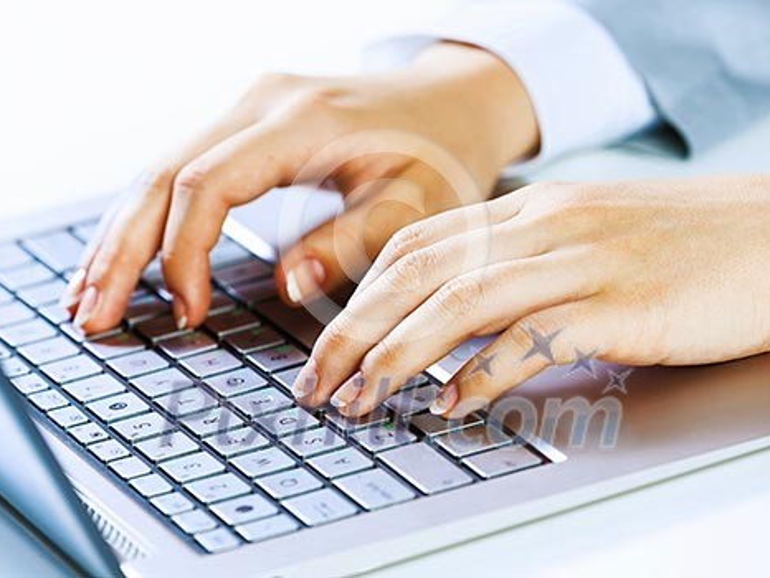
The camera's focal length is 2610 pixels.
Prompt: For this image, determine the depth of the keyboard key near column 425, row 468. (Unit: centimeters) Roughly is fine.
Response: 68cm

